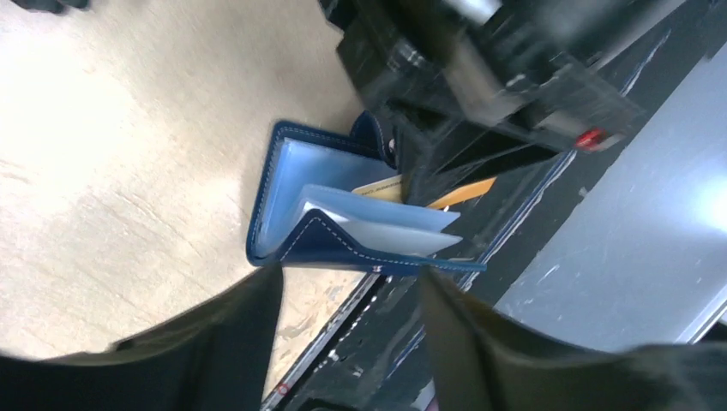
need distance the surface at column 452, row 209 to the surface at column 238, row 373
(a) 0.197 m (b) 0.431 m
(a)
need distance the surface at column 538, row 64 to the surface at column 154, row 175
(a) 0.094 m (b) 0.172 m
(b)
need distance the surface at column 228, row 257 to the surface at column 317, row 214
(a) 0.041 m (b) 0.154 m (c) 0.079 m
(c)
